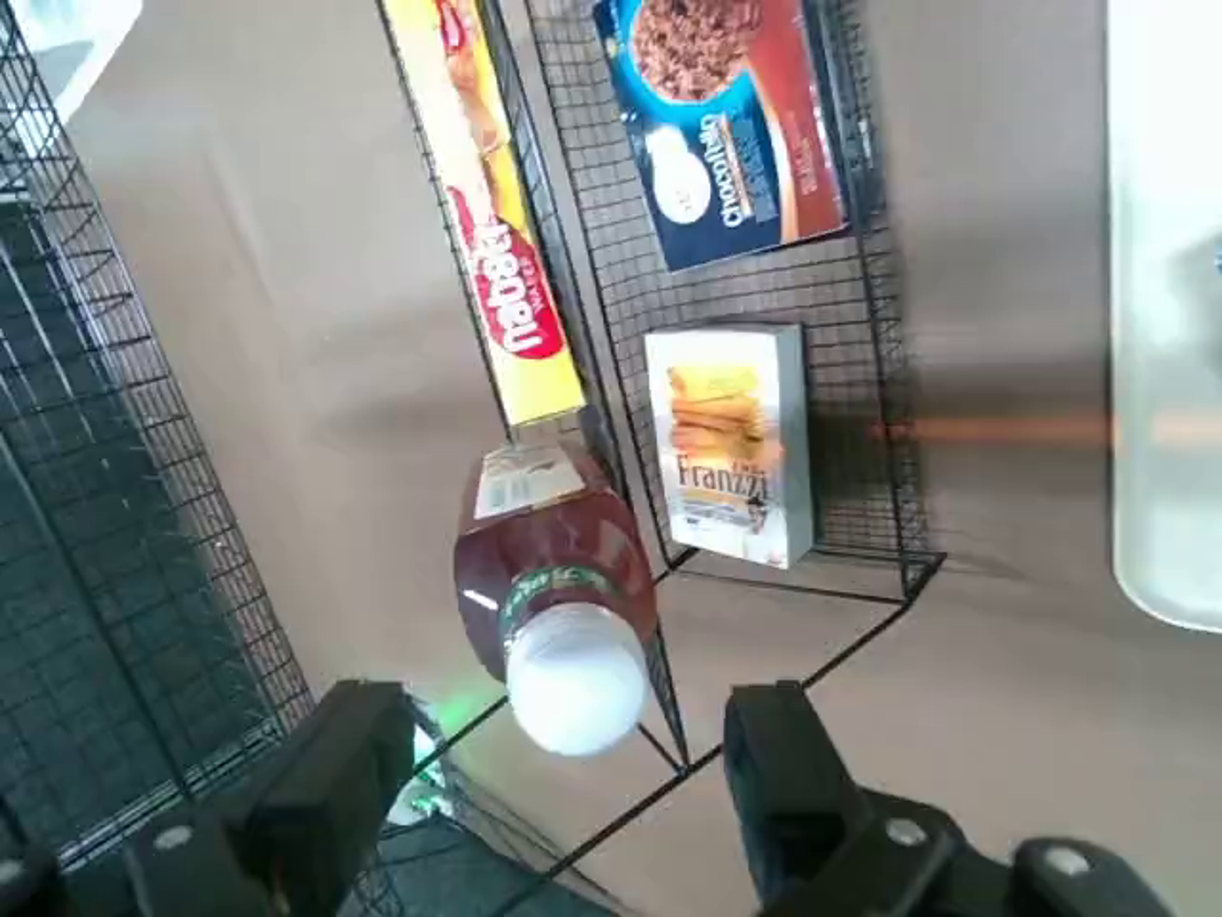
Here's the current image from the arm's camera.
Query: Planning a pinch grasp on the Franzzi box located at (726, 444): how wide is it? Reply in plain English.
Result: Measured across, the Franzzi box located at (726, 444) comes to 10.5 centimetres.
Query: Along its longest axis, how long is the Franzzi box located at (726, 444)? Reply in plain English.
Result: The overall length of the Franzzi box located at (726, 444) works out to 16.1 centimetres.
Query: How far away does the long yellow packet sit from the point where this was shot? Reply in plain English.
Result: From the lens, the long yellow packet is about 31.0 centimetres away.
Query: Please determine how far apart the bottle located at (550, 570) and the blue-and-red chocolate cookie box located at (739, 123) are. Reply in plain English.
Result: The real-world distance between the bottle and the blue-and-red chocolate cookie box located at (739, 123) is approximately 26.7 centimetres.
